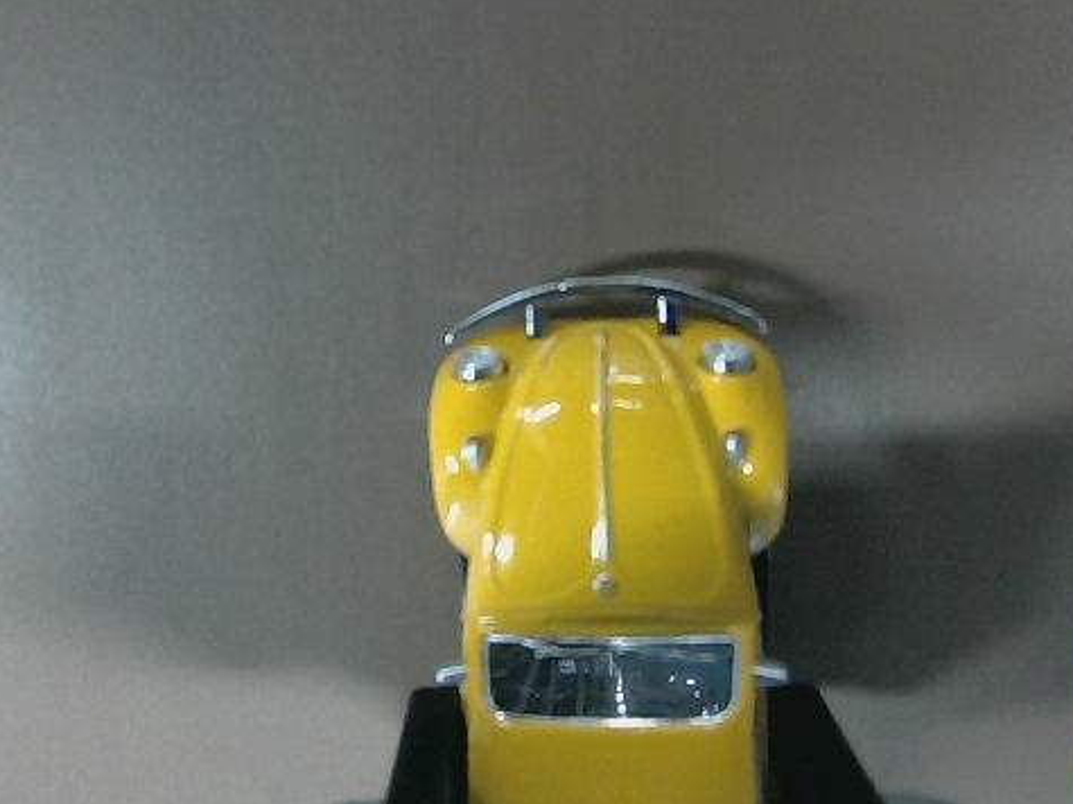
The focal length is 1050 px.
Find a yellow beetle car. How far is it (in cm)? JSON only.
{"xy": [606, 421], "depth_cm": 12.9}
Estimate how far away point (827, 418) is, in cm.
15.8
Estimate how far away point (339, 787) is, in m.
0.177
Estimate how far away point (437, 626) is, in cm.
17.0
